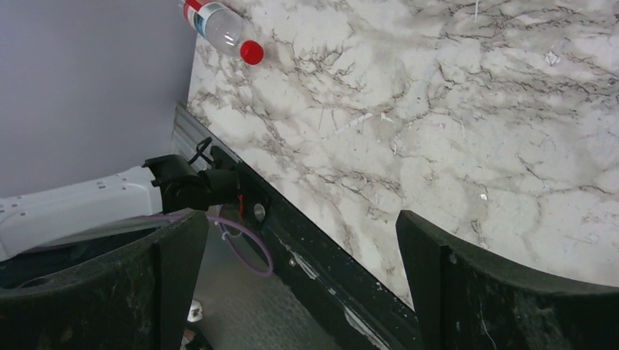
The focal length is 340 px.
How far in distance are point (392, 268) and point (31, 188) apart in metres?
0.71

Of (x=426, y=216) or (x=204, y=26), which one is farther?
(x=204, y=26)

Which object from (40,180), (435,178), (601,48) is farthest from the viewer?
(40,180)

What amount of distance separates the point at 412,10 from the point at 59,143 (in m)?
0.69

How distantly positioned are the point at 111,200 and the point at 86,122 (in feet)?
1.06

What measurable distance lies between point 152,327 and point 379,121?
32.2 centimetres

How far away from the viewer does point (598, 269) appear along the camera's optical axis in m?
0.24

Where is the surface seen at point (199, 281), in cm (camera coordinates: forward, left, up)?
(76.9, 25.2, -24.5)

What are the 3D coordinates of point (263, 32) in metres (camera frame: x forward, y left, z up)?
(0.516, 0.071, 0.220)

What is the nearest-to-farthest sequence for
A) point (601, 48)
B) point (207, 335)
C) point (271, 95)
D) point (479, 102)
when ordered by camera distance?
point (601, 48) → point (479, 102) → point (271, 95) → point (207, 335)

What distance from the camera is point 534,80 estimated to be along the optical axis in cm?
26.4

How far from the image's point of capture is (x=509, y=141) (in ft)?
0.92

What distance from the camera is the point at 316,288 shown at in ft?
1.56

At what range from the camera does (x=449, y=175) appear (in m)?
0.32

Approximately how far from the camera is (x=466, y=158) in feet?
1.01

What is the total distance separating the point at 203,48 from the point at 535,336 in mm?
706

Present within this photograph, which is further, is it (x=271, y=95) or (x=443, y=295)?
(x=271, y=95)

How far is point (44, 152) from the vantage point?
0.65 meters

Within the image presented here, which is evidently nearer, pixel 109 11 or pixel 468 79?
pixel 468 79

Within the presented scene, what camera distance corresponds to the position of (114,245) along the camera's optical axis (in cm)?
86.4

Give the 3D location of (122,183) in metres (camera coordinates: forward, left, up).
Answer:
(0.459, 0.255, -0.011)

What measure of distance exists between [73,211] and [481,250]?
472mm

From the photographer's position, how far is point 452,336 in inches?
3.59
